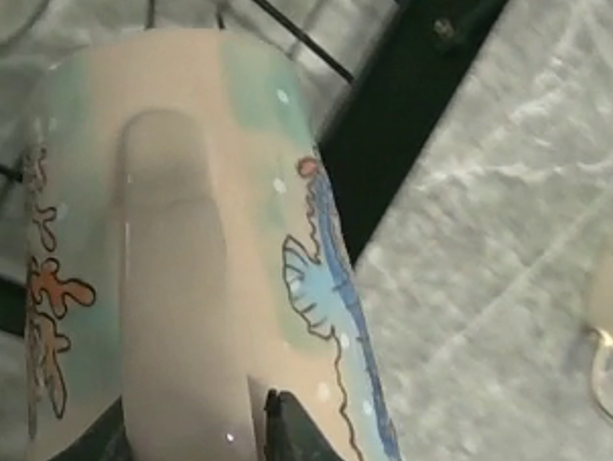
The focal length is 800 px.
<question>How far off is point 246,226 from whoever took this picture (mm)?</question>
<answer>approx. 165 mm</answer>
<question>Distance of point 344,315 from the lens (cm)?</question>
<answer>approx. 17.5 cm</answer>
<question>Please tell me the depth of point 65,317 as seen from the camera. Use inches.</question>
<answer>approx. 6.2 in</answer>
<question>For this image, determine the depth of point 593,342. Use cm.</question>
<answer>approx. 55.9 cm</answer>
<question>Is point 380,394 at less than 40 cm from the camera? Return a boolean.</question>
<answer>true</answer>
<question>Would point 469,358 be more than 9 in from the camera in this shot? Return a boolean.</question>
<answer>true</answer>
